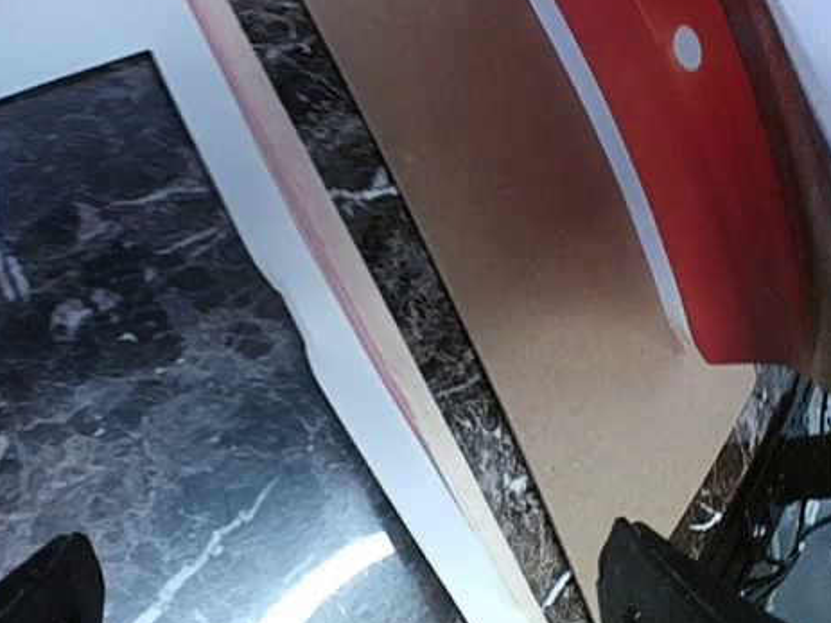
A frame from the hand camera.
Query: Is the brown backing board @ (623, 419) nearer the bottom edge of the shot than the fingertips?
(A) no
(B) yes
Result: (A) no
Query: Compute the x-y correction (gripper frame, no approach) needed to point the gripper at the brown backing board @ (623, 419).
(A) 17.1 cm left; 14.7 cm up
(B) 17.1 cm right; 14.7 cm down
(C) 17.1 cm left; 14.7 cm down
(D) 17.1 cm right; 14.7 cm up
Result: (B) 17.1 cm right; 14.7 cm down
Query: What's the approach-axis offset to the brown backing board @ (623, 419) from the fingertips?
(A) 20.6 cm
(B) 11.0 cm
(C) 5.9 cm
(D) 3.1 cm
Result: (A) 20.6 cm
